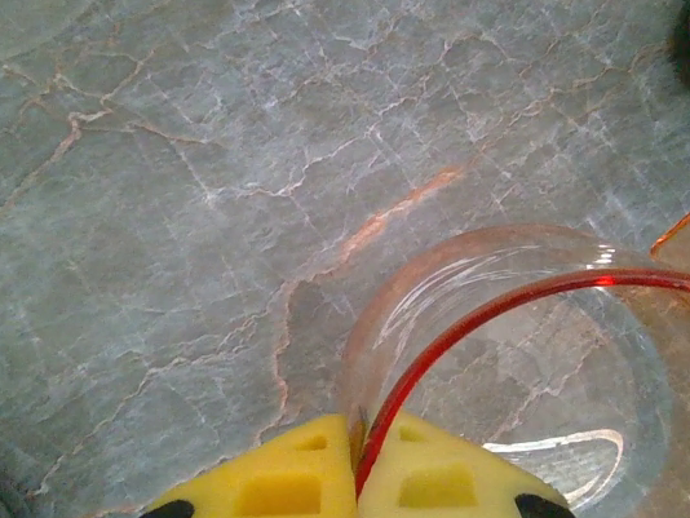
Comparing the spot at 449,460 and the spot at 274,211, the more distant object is the spot at 274,211.
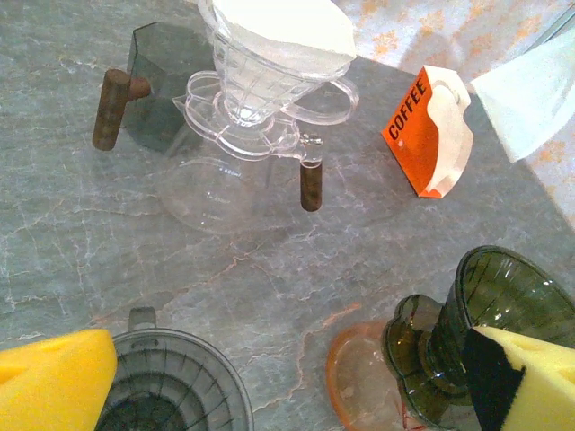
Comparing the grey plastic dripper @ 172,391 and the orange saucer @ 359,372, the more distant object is the orange saucer.
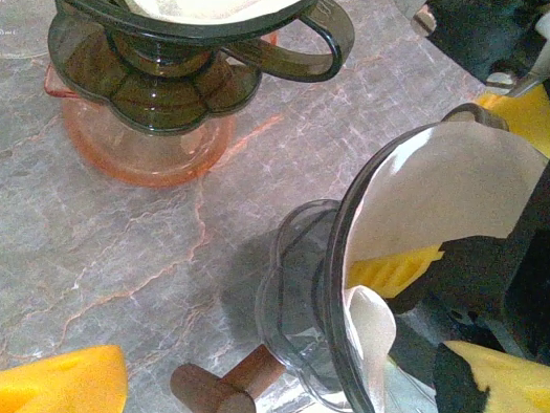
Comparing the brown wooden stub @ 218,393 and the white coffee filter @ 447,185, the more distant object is the brown wooden stub.
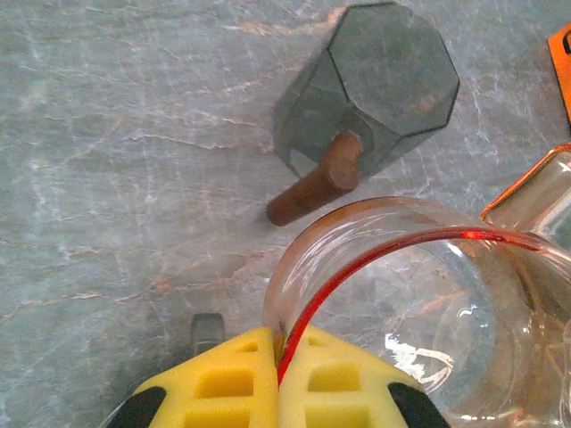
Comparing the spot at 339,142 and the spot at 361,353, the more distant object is the spot at 339,142.
